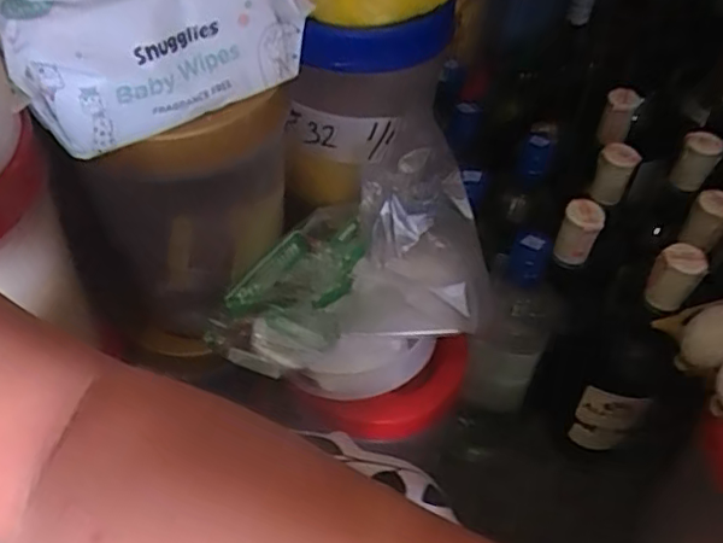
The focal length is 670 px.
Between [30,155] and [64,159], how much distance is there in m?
0.08

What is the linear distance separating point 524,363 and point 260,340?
29.1cm

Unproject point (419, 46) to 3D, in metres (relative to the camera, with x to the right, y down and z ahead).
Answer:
(0.043, -0.167, 0.500)

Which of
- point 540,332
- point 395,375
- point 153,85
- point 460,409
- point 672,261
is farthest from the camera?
point 460,409

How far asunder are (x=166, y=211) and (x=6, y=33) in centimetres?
16.1

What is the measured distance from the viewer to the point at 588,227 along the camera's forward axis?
0.62m

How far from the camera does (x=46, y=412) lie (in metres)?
0.24

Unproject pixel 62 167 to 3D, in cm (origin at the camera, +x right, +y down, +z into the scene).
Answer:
(-21.6, -7.5, 48.7)

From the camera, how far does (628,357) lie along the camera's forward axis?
67.0cm

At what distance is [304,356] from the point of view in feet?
1.69

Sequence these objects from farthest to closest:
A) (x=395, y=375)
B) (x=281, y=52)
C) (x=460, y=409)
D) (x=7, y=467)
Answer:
(x=460, y=409) > (x=395, y=375) > (x=281, y=52) > (x=7, y=467)

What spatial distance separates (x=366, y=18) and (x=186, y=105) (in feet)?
0.57

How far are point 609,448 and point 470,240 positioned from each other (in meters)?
0.39

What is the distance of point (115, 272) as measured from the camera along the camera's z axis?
55.0 centimetres

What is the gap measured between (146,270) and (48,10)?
0.23 meters

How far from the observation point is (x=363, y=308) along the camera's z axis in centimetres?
55.1

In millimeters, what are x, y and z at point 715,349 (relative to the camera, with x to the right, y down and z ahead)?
(287, 63, 548)

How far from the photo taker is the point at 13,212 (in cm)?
40.1

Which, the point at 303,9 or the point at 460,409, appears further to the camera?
the point at 460,409

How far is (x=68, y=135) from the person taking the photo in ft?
1.26

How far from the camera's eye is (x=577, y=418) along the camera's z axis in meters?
0.74

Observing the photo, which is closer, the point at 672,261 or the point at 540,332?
the point at 672,261

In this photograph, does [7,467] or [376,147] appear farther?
[376,147]
